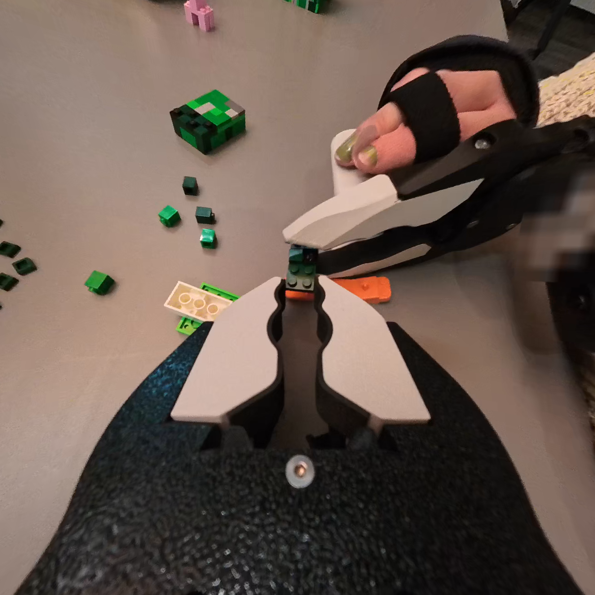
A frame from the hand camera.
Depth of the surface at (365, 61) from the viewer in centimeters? 29.6
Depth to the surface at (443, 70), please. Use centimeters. 12.6
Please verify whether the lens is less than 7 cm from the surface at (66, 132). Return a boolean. false
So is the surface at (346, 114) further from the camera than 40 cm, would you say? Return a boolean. false
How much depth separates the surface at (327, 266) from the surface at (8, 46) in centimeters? 5.2
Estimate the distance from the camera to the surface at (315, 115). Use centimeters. 24.2
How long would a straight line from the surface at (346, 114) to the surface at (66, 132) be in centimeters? 23.9
